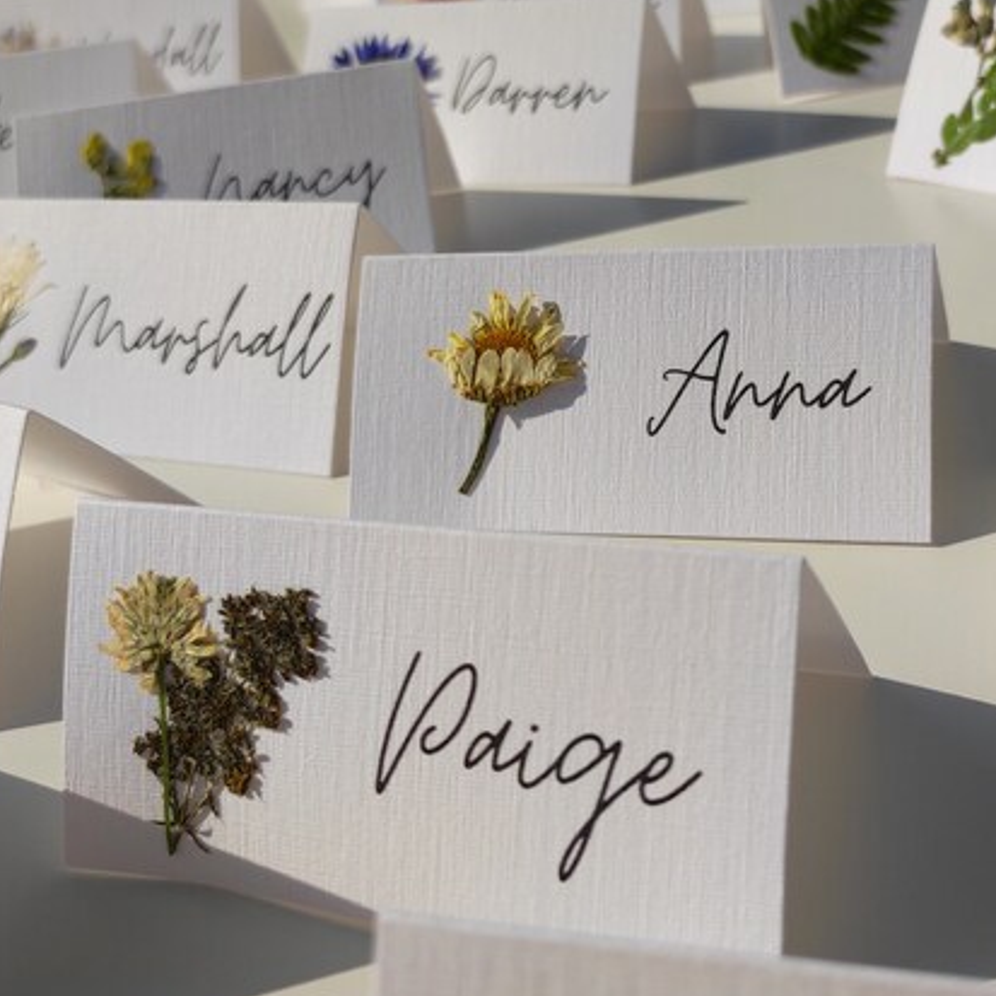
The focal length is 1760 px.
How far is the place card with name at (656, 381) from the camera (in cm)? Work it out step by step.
Edge pixels: (352, 381), (937, 395)
Physical size ~ 9.1 cm
Size in pixels = sqrt((937 - 352)**2 + (395 - 381)**2) = 585 px
Depth = focal length * physical size / size in pixels = 1760 * 9.1 / 585 = 27.4 cm
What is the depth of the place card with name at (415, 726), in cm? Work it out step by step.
Edge pixels: (61, 690), (859, 761)
Physical size ~ 9.1 cm
Size in pixels = sqrt((859 - 61)**2 + (761 - 690)**2) = 801 px
Depth = focal length * physical size / size in pixels = 1760 * 9.1 / 801 = 20.0 cm
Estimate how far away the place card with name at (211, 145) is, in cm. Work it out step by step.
Edge pixels: (16, 156), (447, 156)
Physical size ~ 9.3 cm
Size in pixels = 447 - 16 = 431 px
Depth = focal length * physical size / size in pixels = 1760 * 9.3 / 431 = 38.0 cm
